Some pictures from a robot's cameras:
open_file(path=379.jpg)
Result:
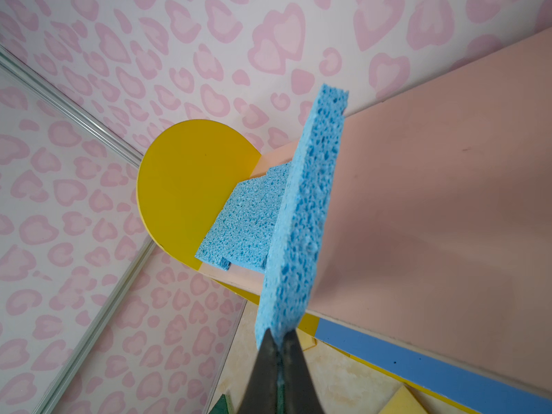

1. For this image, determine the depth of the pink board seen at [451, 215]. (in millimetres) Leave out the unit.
124
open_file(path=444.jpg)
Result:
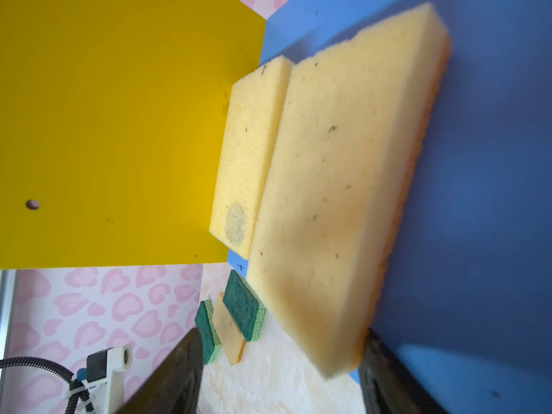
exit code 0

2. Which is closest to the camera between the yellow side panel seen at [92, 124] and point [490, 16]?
point [490, 16]
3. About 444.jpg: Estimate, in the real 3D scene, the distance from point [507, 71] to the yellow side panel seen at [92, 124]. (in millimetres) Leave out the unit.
198
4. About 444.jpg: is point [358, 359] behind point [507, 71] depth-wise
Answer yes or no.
yes
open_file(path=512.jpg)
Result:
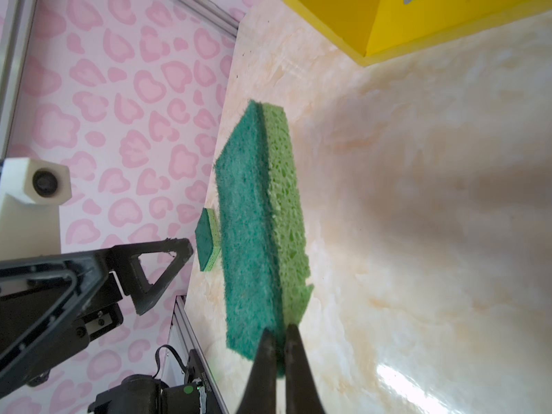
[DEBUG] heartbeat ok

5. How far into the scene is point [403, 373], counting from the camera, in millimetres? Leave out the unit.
155
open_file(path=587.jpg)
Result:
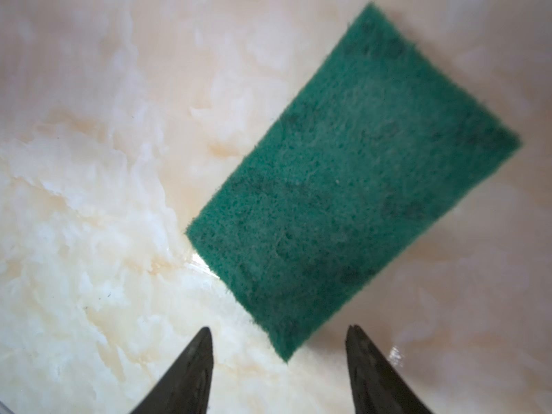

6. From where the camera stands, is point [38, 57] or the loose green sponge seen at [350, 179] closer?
loose green sponge seen at [350, 179]
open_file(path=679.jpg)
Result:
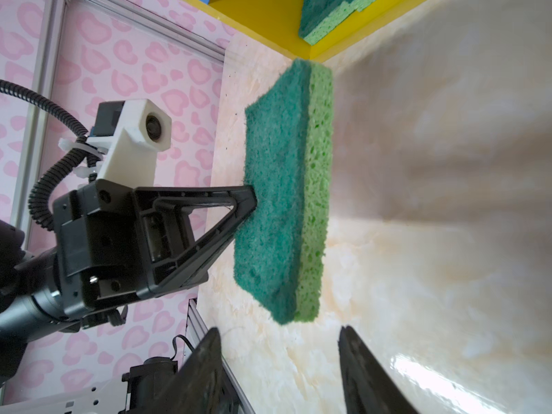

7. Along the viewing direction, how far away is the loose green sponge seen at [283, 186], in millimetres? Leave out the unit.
115
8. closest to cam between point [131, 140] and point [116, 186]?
point [116, 186]
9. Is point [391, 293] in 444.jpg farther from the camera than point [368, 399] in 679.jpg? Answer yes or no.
yes
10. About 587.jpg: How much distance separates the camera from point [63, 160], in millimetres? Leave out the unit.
151
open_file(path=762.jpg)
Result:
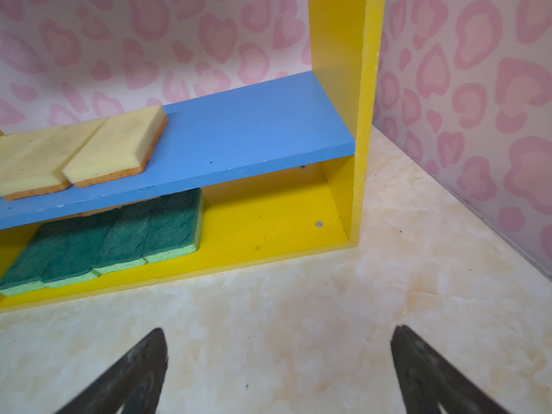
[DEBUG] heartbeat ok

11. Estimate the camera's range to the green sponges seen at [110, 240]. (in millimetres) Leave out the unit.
345
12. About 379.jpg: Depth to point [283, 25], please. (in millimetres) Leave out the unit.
359
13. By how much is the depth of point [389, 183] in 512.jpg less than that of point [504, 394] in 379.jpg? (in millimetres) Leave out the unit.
59
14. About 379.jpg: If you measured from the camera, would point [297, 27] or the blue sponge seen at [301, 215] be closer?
blue sponge seen at [301, 215]
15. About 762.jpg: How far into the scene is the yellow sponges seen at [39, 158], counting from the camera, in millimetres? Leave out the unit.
245
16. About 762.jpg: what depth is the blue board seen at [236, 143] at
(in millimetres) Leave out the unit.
233
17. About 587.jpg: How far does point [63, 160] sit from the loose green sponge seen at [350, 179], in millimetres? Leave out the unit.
178
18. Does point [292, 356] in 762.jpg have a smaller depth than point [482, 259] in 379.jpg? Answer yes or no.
no
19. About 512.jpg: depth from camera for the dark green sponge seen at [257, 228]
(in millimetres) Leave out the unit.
104
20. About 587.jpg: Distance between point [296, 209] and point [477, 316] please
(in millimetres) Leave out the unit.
88
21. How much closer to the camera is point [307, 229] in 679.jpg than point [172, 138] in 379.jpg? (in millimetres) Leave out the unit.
200
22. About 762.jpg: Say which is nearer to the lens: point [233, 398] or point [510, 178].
point [233, 398]
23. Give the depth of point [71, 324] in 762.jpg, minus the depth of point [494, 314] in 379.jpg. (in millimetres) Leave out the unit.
205
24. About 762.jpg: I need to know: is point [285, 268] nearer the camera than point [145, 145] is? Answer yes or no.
no
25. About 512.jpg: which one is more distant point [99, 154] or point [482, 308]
point [99, 154]
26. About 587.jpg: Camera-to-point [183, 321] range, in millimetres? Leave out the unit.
135
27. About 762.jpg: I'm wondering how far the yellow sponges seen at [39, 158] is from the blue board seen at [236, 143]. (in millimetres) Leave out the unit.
209
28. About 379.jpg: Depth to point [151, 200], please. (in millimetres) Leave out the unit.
284
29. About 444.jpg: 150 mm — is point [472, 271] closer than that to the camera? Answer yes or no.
yes
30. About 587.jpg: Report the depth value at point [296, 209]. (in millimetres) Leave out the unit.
100
